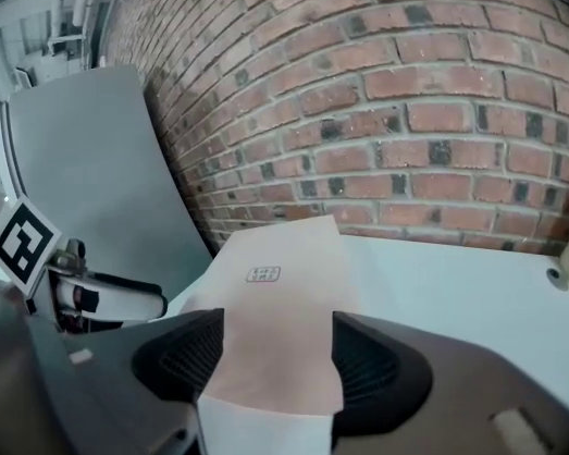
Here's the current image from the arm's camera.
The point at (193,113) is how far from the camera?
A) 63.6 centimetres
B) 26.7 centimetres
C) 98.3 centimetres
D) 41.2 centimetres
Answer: D)
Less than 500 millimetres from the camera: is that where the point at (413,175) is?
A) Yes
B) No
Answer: A)
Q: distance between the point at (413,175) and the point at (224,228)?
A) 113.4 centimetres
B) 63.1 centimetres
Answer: B)
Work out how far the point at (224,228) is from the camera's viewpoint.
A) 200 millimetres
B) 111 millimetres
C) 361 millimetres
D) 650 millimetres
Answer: D)
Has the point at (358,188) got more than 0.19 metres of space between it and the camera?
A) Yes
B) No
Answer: A)
